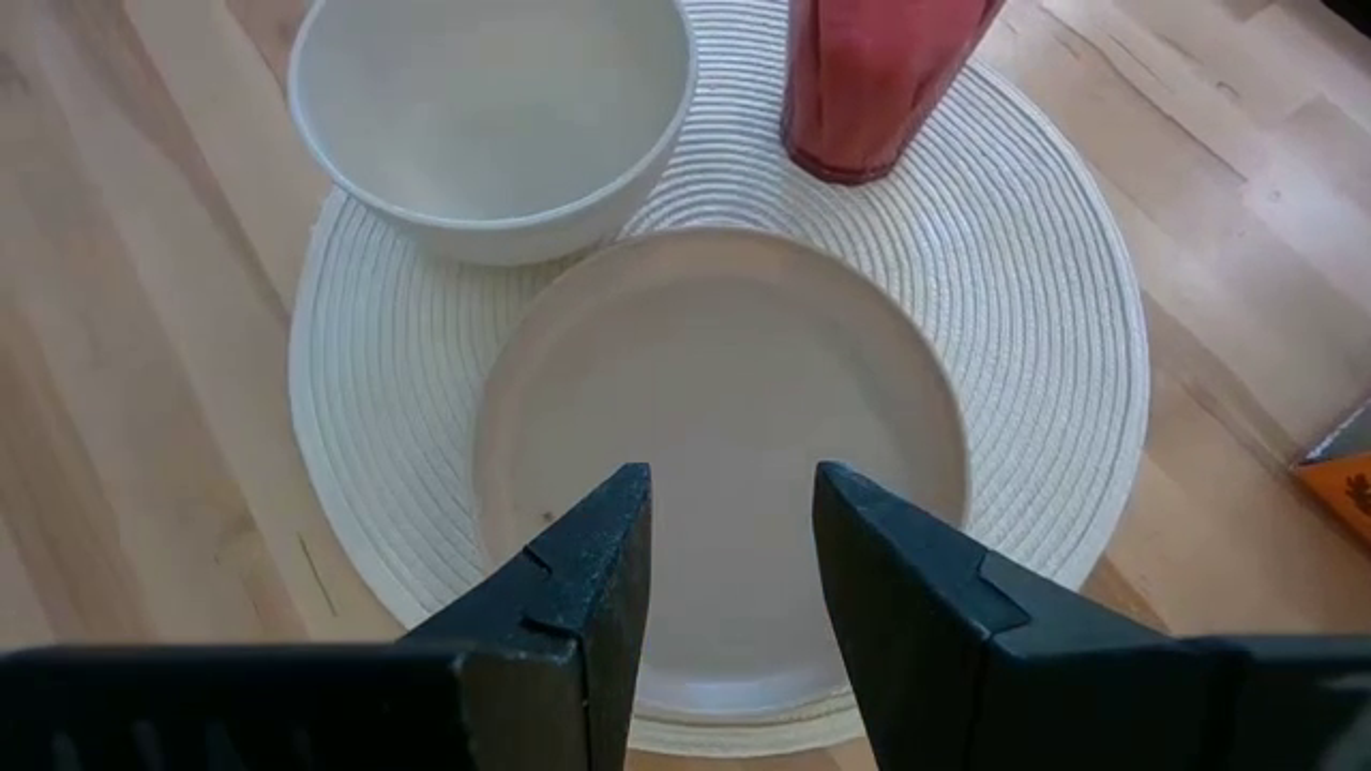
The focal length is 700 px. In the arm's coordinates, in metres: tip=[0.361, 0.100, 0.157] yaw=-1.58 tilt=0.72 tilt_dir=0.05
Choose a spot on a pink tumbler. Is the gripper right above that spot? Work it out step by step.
Pink tumbler: at (879, 50)
Spot straight below the gripper: (730, 585)
Gap right in the image ≈ 0.056 m
Gap up in the image ≈ 0.178 m
Image right, in the arm's axes = (cos(yaw), sin(yaw)) = (cos(-1.58), sin(-1.58)) = (-0.009, -1.000)
Image up, in the arm's axes = (-sin(yaw), cos(yaw)) = (1.000, -0.009)
Move = gap right * image right + gap up * image up = 0.056 * (-0.009, -1.000) + 0.178 * (1.000, -0.009) = (0.177, -0.058) m
Goal = tip + move = (0.361, 0.100) + (0.177, -0.058) = (0.538, 0.042) m
Length of the move = sqrt(0.177^2 + (-0.058)^2) = 0.186 m
Lined up (within 0.02 m)? 0.186 >= 0.02, so no
